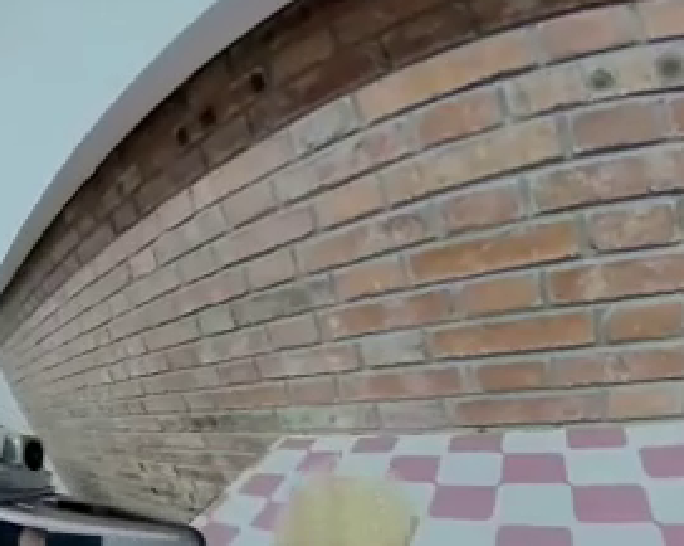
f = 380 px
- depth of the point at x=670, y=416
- About 394 millimeters.
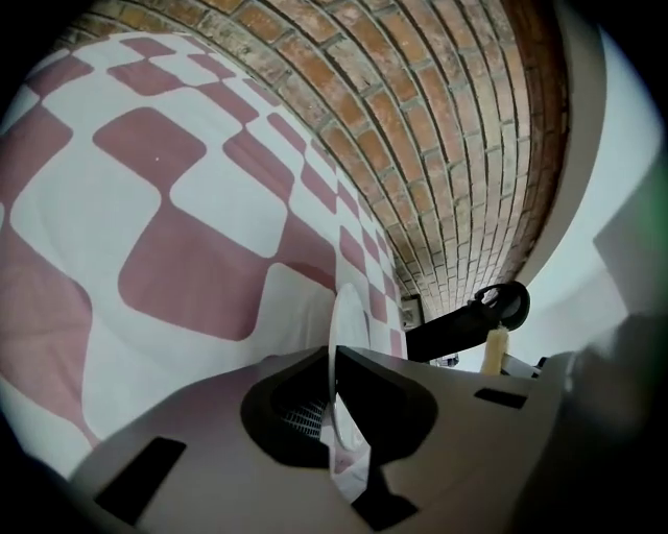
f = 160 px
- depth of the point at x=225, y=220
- About 102 millimeters.
